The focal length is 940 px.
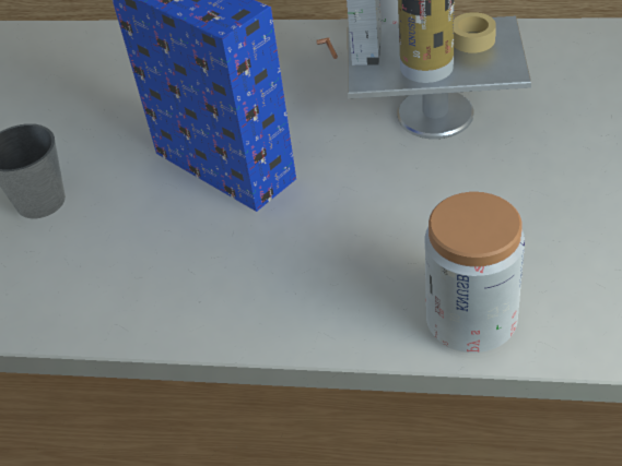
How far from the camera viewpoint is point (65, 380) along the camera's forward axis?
1.835m

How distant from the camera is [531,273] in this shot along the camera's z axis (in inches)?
34.51

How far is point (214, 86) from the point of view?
87.8cm

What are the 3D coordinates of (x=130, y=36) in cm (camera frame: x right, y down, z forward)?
(-17.7, -19.3, 93.1)

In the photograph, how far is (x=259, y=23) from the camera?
848 millimetres

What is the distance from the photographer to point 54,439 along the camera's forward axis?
1.742 m

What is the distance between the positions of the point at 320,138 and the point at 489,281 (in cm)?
35.6

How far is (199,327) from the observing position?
0.871m

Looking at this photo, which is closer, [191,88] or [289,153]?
[191,88]

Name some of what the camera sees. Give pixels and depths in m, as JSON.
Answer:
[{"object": "box", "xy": [364, 14], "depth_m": 0.943}, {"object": "jar", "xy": [473, 271], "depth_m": 0.742}, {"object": "cup", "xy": [32, 181], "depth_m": 0.954}]

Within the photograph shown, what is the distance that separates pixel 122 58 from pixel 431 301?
587 mm

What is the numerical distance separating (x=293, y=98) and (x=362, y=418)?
0.789 meters

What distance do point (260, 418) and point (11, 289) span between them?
0.871 metres

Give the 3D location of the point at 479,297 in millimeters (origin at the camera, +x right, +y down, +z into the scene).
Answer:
(136, 52, 760)

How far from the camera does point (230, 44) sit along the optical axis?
2.726 ft

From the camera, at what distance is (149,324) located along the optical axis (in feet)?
2.887
